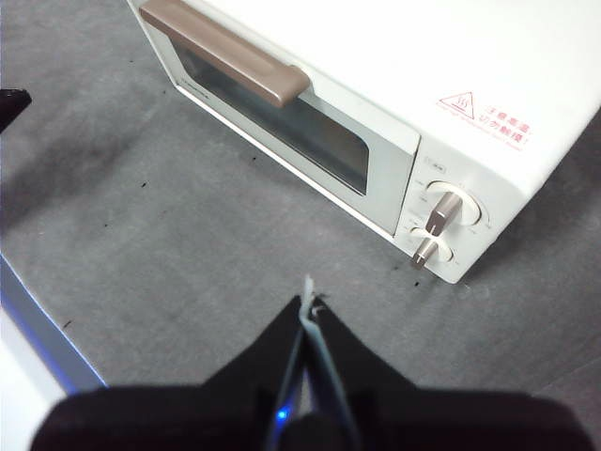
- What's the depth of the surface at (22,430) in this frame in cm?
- 37.0 centimetres
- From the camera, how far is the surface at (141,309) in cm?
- 40.5 centimetres
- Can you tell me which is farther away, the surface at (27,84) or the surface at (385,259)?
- the surface at (27,84)
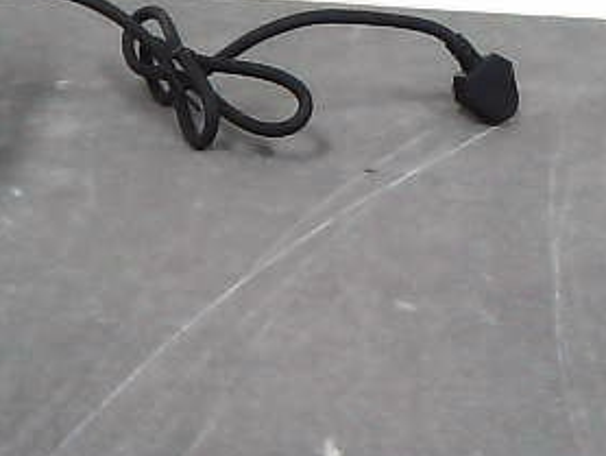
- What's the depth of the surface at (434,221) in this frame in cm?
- 45.1 centimetres
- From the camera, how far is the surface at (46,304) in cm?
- 37.4 centimetres
